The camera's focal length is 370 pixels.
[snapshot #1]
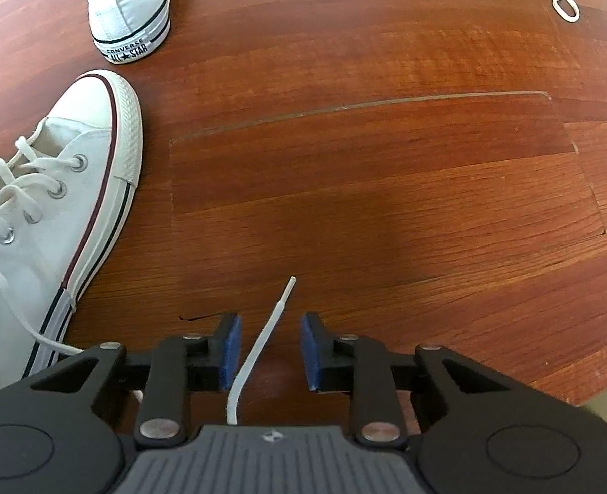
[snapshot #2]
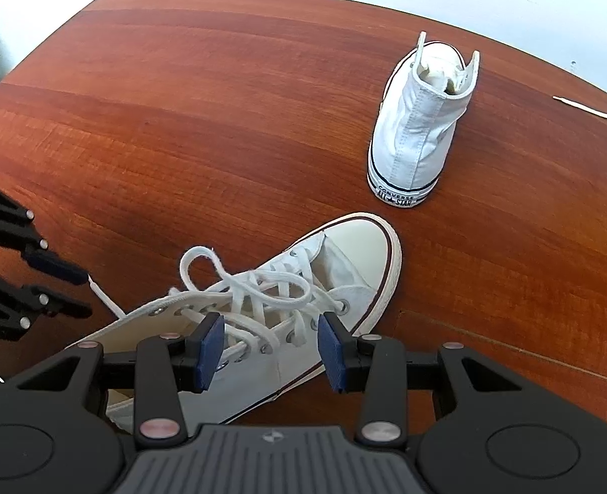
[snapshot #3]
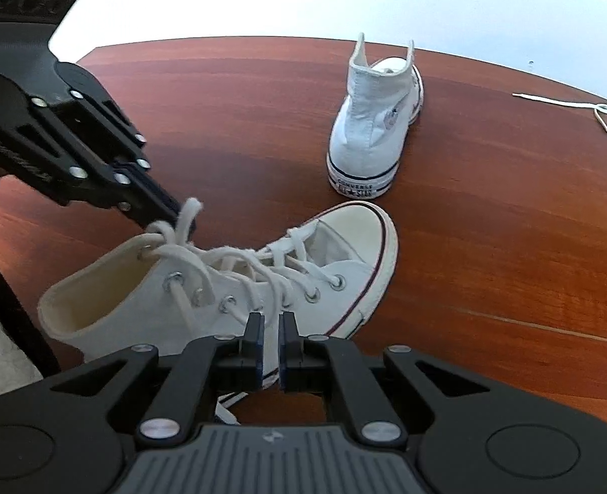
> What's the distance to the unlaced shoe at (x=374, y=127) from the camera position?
Around 30.5 centimeters.
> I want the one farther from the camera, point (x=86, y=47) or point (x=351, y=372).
Point (x=86, y=47).
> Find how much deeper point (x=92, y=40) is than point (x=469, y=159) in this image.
Around 32.3 centimeters.
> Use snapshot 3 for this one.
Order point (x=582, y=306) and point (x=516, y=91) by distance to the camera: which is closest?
Point (x=582, y=306).
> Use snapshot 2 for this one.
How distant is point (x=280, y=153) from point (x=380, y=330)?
Around 20.1 centimeters.
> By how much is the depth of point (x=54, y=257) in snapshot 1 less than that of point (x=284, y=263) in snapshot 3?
5.6 centimeters.
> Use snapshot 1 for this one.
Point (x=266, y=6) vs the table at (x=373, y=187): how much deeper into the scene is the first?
Around 5.4 centimeters.
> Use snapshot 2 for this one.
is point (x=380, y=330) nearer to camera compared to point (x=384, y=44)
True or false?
True.
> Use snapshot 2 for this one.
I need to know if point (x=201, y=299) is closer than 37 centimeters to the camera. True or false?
True.
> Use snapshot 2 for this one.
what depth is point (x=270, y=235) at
Around 33.4 centimeters.
